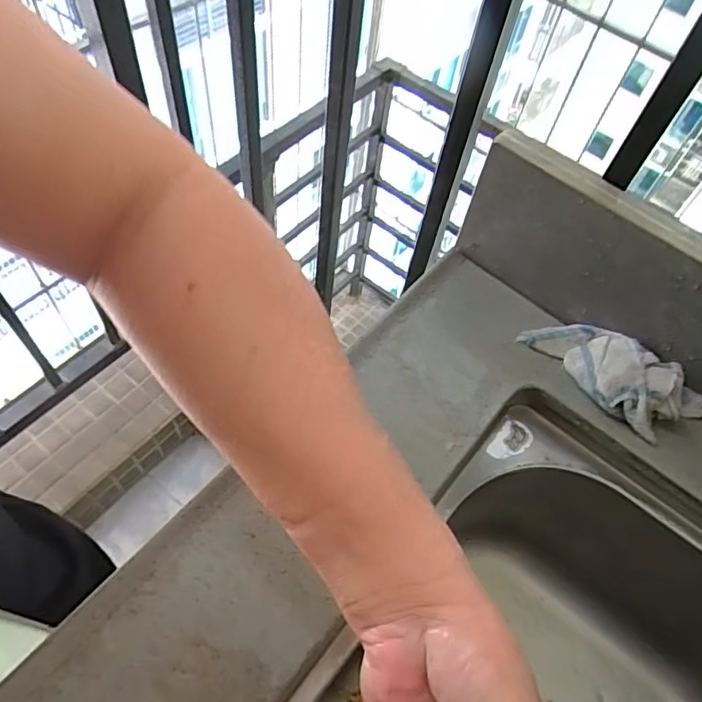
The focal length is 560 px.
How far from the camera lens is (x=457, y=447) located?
39.4 centimetres

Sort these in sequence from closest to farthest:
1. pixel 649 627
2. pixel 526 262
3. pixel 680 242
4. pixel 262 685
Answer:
pixel 262 685, pixel 680 242, pixel 526 262, pixel 649 627

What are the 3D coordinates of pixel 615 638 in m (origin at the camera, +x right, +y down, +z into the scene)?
(0.252, 0.275, 0.526)

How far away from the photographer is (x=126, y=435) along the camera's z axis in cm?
111.3

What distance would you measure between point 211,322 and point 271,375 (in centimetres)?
3.2

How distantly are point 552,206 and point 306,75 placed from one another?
104.1 cm

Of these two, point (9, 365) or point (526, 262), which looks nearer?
point (526, 262)

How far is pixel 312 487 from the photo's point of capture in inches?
8.99

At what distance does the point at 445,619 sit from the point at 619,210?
29.3 centimetres

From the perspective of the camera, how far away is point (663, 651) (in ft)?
1.651

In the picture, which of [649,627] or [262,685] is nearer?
[262,685]

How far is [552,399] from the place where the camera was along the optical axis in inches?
17.01

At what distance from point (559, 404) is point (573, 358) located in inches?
1.51

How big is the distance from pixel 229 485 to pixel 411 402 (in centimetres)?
14.2

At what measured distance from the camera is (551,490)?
17.78 inches

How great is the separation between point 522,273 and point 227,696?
1.197 ft

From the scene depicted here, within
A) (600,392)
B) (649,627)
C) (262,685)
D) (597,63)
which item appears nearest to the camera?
(262,685)

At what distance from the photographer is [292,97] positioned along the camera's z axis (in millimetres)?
1353

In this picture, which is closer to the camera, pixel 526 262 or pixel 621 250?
pixel 621 250

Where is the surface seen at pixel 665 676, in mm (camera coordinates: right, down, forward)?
(290, 300, 506)

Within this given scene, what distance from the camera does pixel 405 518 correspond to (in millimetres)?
224

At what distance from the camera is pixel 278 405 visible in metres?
0.228

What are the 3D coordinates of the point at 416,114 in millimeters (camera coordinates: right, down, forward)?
(157, -565, 1361)
